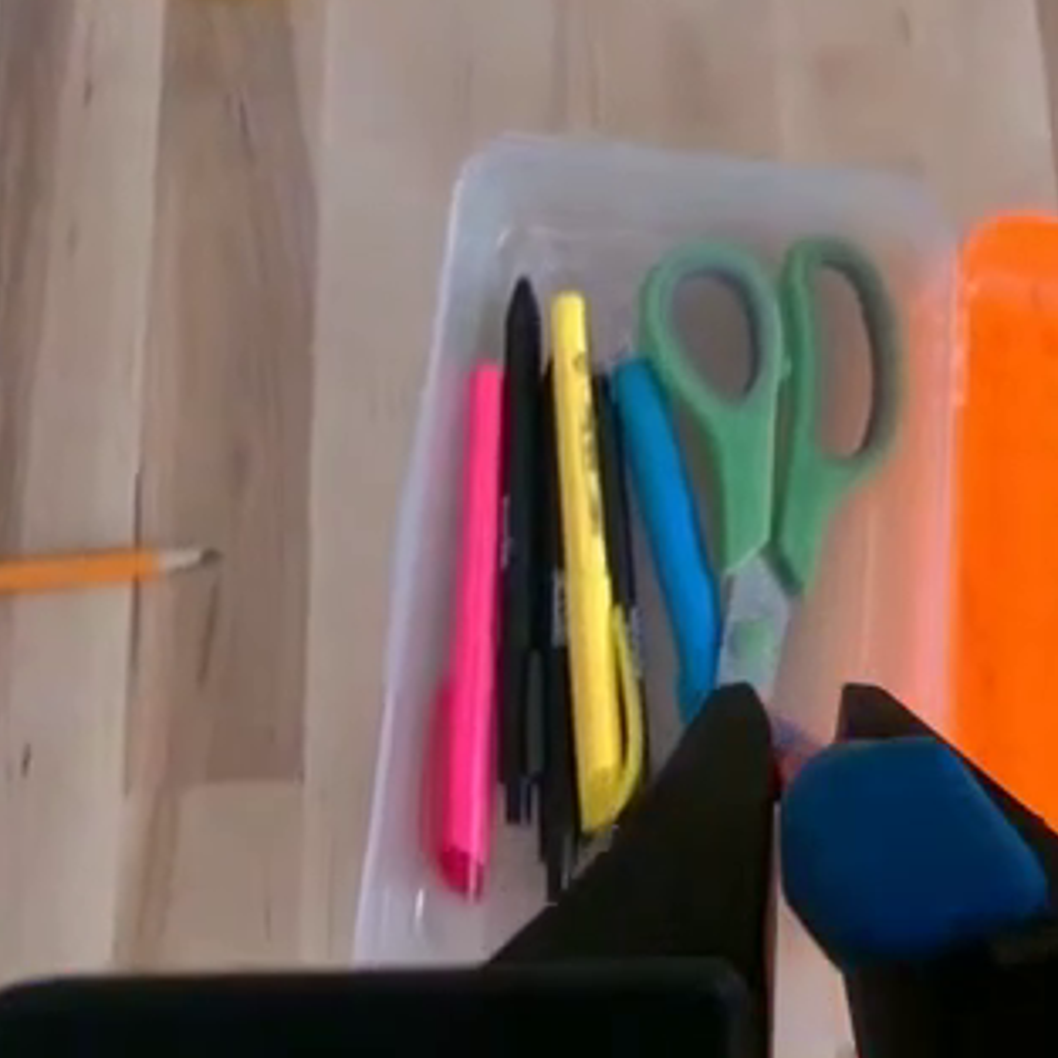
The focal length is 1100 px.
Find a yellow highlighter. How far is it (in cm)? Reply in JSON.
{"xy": [610, 772], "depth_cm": 26.6}
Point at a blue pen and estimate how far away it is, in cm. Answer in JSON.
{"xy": [640, 400], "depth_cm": 28.9}
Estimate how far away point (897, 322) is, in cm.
30.8
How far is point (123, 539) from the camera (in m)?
0.276
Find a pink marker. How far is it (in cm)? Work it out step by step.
Position in the image: (468, 745)
Endpoints: (457, 890), (472, 376)
Size in the image = √((472 − 457)² + (890 − 376)²) = 514 px
Physical size ≈ 13.1 cm
Depth = focal length × physical size ÷ size in the image = 1100 × 13.1 ÷ 514 = 28.0 cm
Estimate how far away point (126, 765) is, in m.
0.267
